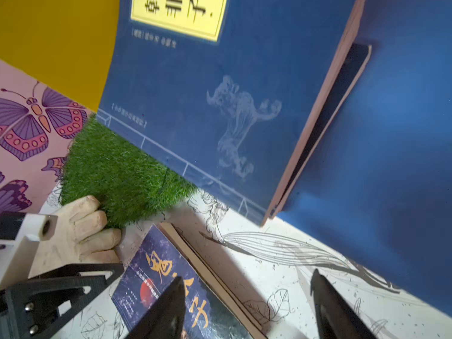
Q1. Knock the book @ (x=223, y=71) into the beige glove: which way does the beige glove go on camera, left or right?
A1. Left.

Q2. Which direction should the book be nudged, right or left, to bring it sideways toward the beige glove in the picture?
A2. Left.

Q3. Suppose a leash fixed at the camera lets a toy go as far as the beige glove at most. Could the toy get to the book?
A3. Yes.

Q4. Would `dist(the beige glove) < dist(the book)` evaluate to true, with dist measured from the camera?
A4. No.

